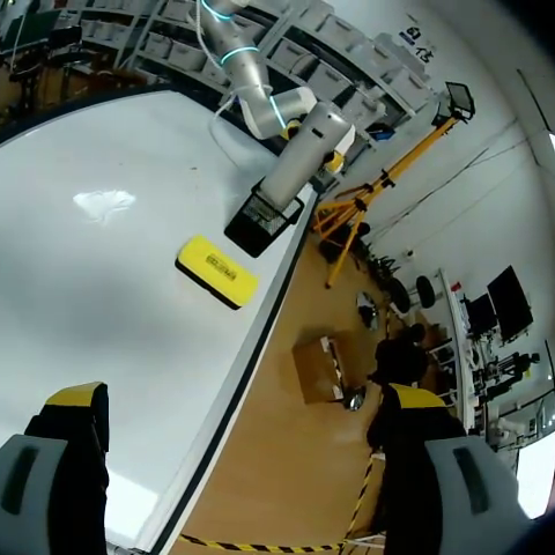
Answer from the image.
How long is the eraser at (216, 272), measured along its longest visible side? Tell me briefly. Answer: Looks like 11.4cm.
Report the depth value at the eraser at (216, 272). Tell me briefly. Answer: Approximately 31.4cm.
